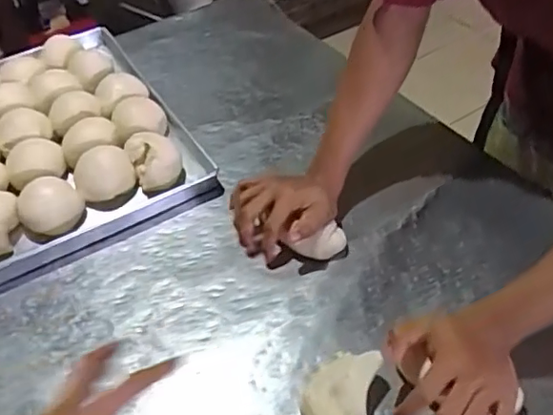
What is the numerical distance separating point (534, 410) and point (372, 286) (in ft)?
0.67

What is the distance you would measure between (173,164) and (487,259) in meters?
0.42

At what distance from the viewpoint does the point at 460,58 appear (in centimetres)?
190.9

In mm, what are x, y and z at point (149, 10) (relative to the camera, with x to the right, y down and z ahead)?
(-518, -800, 2333)

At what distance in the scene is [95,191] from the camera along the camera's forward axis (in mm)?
754

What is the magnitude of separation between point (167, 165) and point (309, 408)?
37.7cm

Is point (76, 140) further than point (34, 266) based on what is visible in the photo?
Yes

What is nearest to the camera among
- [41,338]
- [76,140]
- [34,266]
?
[41,338]

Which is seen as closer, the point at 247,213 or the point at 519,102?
the point at 247,213

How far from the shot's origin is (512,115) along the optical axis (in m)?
0.93

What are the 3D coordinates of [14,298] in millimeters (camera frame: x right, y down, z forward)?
(-305, 106, 669)

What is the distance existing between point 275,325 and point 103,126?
1.314 feet

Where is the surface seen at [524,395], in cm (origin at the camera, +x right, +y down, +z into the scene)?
(24.0, 18.1, 55.3)

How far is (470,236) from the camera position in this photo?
0.70m

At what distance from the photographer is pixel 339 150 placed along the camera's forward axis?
738 millimetres

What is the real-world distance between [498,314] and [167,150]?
45.6cm

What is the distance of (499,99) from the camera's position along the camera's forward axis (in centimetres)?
92.3

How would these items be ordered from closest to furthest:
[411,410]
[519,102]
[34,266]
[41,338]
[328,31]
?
[411,410] < [41,338] < [34,266] < [519,102] < [328,31]

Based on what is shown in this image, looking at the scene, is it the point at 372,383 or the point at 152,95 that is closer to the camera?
the point at 372,383

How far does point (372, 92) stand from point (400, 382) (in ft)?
1.17

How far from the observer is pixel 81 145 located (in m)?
0.81

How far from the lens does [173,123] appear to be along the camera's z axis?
85.3 cm

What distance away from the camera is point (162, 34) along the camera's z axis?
106.8 cm
